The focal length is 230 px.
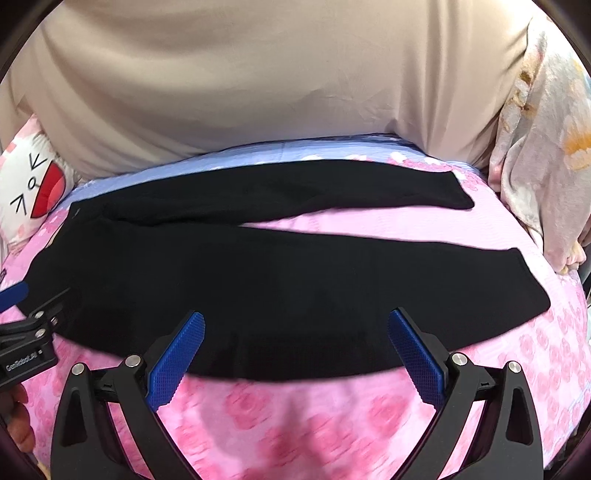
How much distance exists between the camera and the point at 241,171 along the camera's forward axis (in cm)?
38.3

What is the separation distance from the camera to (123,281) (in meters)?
0.219

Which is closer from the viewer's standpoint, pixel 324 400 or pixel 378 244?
pixel 324 400

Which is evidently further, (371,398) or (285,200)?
(285,200)

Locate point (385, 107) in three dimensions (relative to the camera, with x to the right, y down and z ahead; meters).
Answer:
(0.180, -0.288, 0.387)

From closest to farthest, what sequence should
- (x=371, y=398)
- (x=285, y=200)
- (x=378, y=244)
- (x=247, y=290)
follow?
(x=371, y=398), (x=247, y=290), (x=378, y=244), (x=285, y=200)

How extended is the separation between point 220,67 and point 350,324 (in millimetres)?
418

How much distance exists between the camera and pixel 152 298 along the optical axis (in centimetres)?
20.9

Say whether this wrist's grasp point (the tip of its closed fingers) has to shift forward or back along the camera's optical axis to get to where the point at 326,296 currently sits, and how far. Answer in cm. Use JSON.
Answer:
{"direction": "forward", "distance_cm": 8.9}

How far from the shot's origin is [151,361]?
6.5cm

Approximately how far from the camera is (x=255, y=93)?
333 millimetres

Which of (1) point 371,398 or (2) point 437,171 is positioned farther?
(2) point 437,171

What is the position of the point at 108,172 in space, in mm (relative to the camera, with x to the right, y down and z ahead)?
(-542, -211, 461)

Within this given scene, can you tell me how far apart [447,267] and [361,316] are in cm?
13.6

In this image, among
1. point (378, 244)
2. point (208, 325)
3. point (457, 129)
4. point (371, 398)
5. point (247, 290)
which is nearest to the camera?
point (371, 398)

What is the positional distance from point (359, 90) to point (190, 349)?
1.511 ft

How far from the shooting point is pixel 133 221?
0.898 feet

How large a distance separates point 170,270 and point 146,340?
0.292 feet

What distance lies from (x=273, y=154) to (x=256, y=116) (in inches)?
3.80

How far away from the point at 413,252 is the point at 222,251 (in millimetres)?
230

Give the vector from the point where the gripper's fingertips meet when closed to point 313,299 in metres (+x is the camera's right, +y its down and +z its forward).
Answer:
(0.014, 0.014, 0.087)

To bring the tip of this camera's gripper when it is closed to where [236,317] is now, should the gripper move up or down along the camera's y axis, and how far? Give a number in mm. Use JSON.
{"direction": "down", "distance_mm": 29}

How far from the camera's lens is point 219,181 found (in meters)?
0.362

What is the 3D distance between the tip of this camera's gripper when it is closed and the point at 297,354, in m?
0.072

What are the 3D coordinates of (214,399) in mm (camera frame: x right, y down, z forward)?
(-68, 125, 148)

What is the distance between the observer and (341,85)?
1.106 feet

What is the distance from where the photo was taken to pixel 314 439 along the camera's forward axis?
0.413 feet
